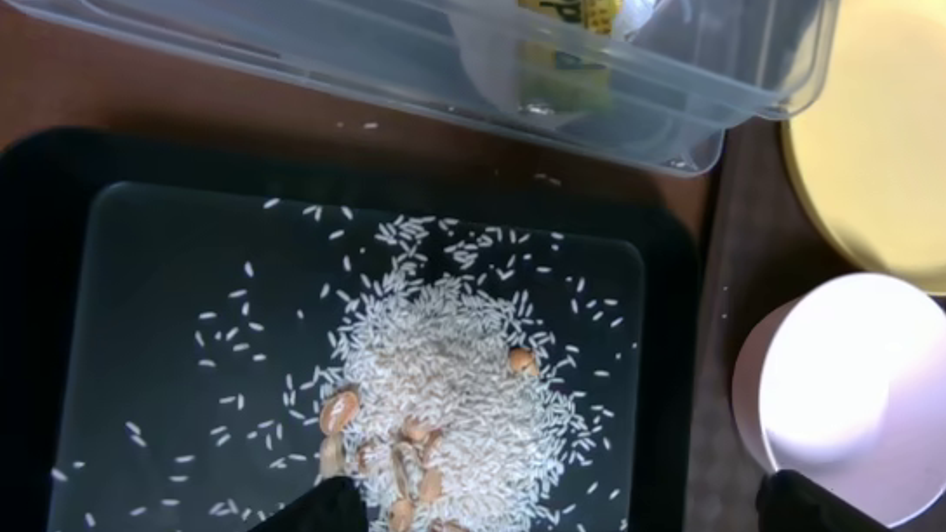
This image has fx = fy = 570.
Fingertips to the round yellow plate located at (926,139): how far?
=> 351 millimetres
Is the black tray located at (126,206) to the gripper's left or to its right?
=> left
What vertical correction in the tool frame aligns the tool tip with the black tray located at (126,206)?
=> up 5 millimetres
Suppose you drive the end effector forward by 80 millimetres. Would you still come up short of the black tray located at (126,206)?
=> yes
